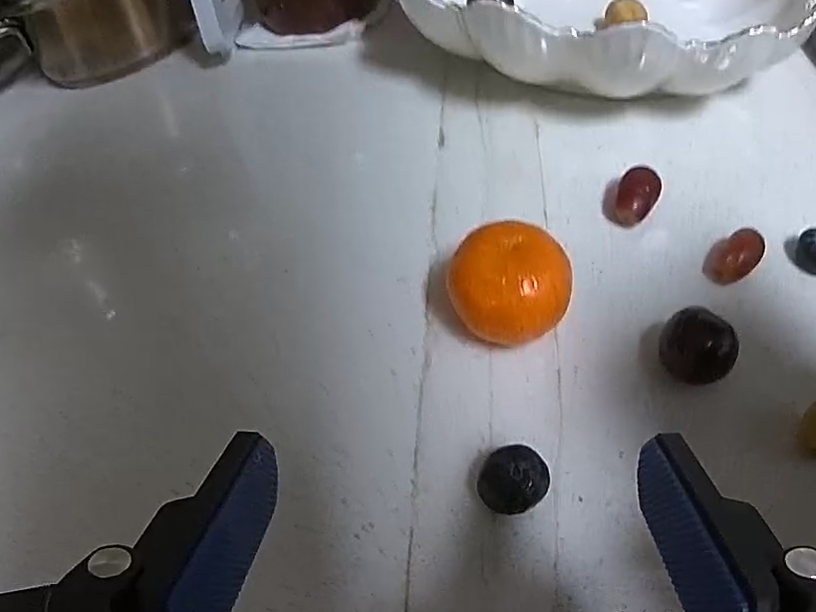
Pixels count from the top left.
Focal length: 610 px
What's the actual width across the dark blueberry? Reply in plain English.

The dark blueberry is approximately 2.3 centimeters in width.

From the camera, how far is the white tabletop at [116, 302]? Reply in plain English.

The distance from the camera to the white tabletop comes out to 24.8 centimeters.

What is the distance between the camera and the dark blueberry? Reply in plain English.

The camera sees the dark blueberry at a depth of 17.9 centimeters.

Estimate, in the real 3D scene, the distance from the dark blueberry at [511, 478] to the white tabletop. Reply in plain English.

The white tabletop lies at a distance from the dark blueberry of about 19.1 centimeters.

